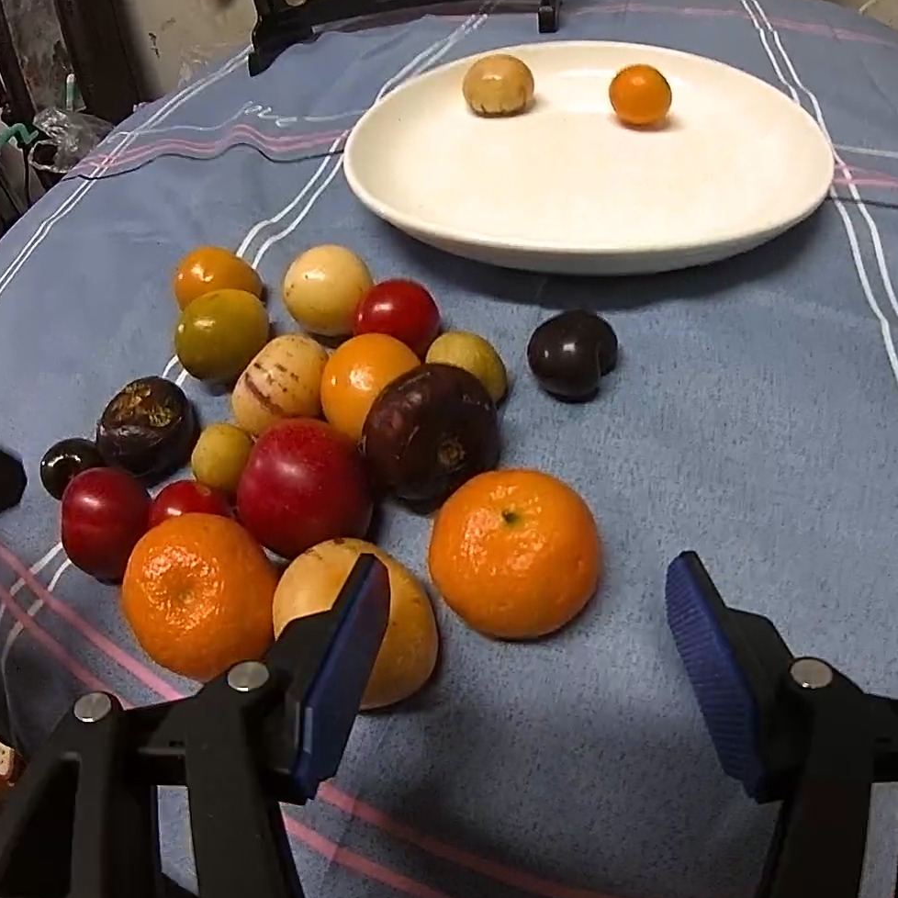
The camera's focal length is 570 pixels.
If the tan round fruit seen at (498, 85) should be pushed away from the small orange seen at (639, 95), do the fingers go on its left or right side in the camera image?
right

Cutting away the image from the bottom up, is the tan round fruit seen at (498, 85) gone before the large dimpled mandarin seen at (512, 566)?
no

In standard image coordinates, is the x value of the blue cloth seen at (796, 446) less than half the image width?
no

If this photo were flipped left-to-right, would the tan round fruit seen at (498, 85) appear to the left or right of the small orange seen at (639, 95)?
right

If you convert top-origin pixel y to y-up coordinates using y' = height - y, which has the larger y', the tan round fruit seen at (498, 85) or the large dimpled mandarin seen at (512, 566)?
the tan round fruit

